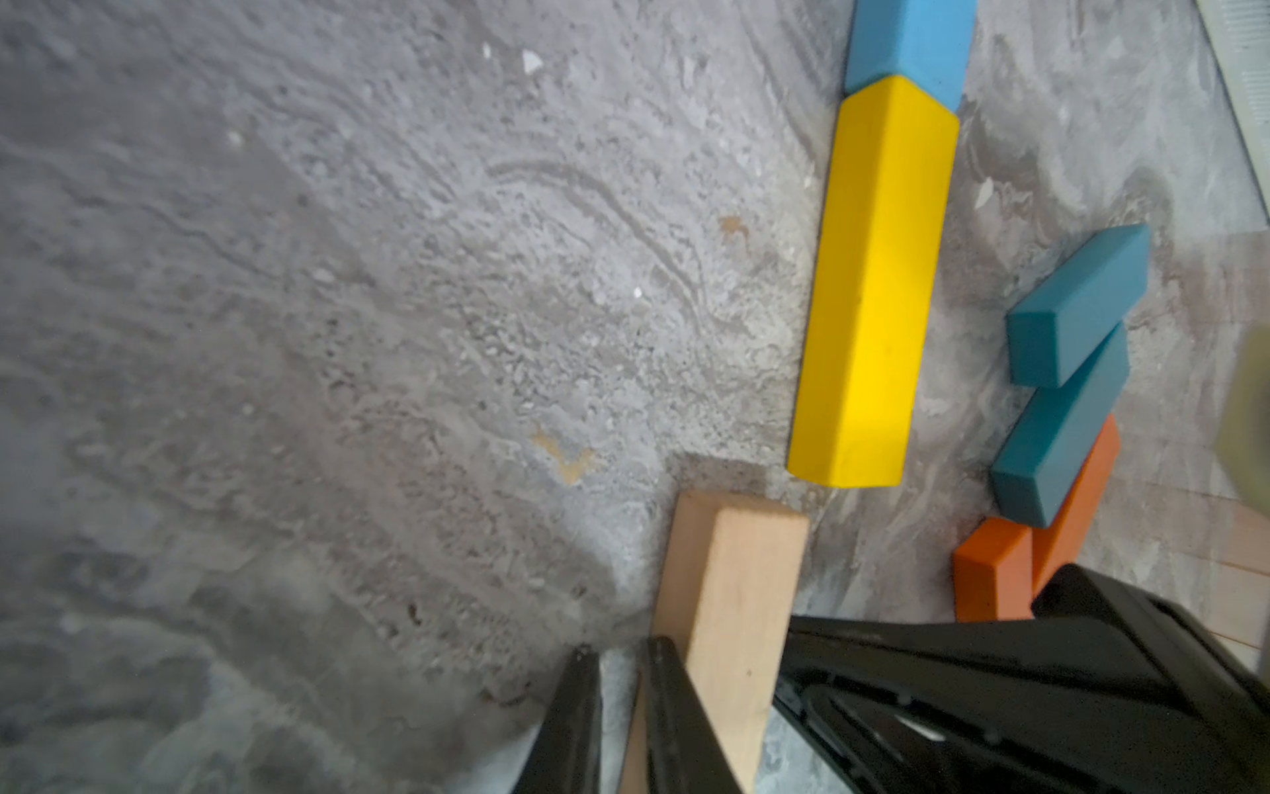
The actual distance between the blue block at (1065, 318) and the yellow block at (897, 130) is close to 116 millimeters.
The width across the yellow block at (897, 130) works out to 30 millimeters.
